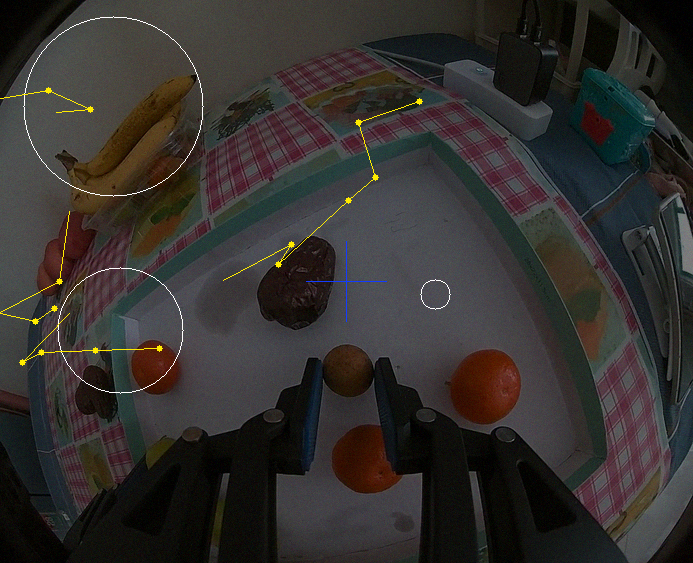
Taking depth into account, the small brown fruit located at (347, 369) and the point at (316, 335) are 4 cm apart.
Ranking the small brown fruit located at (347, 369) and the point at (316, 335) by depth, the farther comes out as the point at (316, 335).
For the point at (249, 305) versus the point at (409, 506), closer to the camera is the point at (409, 506).
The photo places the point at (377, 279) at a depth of 16 cm.
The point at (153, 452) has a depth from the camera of 12 cm.
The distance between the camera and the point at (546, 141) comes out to 16 cm.
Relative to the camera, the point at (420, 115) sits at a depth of 18 cm.
